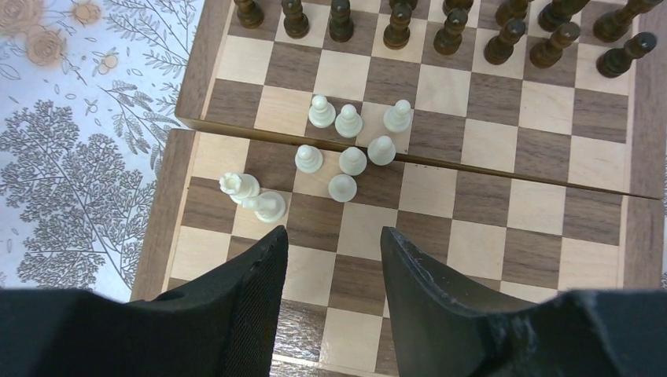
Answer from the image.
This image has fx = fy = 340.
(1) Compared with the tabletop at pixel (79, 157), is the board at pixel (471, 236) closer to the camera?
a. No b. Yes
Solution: b. Yes
